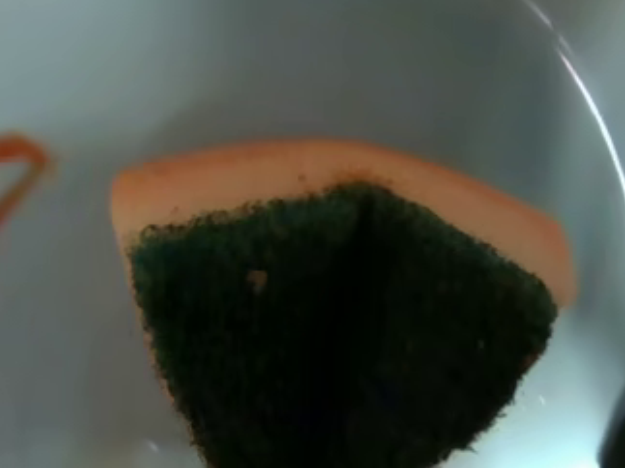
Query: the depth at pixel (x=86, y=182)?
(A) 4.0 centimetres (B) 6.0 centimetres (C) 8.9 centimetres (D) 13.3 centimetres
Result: (C)
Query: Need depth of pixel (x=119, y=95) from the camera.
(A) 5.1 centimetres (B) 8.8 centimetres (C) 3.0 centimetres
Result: (B)
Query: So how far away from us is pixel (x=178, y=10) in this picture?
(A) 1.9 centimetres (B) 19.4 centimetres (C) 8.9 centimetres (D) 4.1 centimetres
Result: (C)
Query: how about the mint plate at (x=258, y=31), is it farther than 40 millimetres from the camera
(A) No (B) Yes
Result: (B)
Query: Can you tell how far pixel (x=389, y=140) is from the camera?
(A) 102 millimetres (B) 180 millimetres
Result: (A)
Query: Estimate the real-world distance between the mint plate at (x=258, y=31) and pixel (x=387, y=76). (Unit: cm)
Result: 2.1 centimetres
